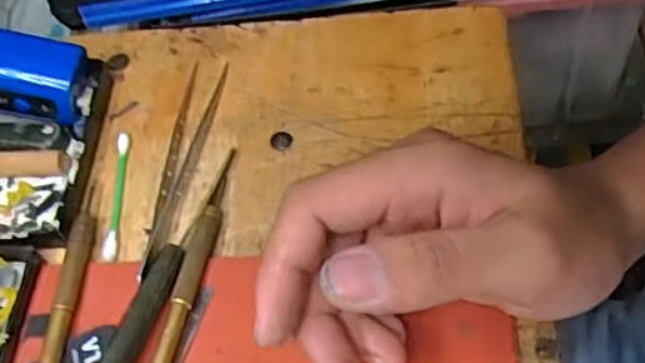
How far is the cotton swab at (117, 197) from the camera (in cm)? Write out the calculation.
Edge pixels: (126, 132), (108, 261)
Real size ≈ 6.0 cm
Apparent size = √((126 - 108)² + (261 - 132)²) = 130 px
Focal length ≈ 700 px
Distance = focal length × real size / apparent size = 700 × 6.0 / 130 = 32.3 cm
